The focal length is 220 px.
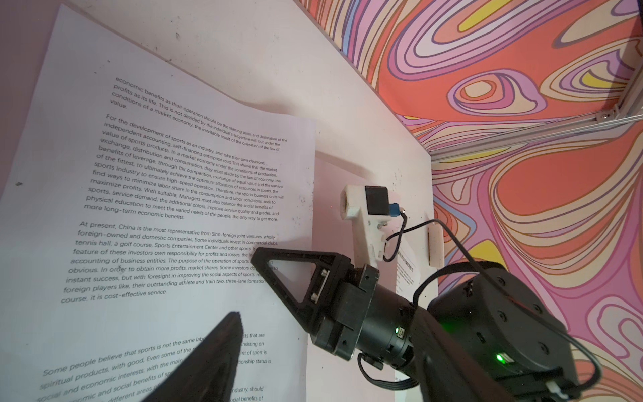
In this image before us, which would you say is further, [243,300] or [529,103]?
[529,103]

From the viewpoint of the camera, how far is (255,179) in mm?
250

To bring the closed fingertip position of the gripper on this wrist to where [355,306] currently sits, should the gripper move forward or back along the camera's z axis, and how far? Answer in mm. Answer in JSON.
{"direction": "forward", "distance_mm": 75}

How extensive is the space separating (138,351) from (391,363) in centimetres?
19.7

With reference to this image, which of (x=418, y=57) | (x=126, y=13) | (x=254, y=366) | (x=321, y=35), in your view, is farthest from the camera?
(x=418, y=57)

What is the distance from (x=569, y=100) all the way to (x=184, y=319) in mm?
884

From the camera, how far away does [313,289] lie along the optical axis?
0.20 m

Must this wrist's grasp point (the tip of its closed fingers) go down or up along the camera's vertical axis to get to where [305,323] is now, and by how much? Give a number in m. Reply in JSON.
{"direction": "down", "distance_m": 0.047}

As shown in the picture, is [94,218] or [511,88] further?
[511,88]

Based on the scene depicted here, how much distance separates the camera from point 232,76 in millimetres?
244

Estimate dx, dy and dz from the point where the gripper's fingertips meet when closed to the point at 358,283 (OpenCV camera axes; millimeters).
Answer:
(28, 12, 81)

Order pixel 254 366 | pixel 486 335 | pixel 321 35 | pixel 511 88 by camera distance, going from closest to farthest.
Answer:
pixel 486 335 → pixel 254 366 → pixel 321 35 → pixel 511 88

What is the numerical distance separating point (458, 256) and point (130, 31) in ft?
2.88

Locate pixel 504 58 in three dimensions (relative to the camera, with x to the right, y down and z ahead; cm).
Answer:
(37.5, -27.0, 46.5)

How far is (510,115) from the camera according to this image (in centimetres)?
63.1

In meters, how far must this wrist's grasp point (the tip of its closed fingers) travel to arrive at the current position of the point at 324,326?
0.08

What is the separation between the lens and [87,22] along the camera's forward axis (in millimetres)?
161

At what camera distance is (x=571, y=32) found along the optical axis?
1.345 feet

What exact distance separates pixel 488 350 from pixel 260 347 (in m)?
0.20

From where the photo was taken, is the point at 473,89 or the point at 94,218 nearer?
the point at 94,218

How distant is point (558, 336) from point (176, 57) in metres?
0.36

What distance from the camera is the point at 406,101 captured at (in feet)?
1.95

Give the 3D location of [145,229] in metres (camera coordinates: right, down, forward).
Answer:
(-0.138, 0.023, 0.173)

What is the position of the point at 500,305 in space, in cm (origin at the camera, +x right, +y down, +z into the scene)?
(11.8, 6.7, 14.9)

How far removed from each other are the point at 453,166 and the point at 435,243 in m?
0.31

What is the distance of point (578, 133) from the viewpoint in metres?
0.61

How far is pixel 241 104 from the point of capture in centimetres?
24.8
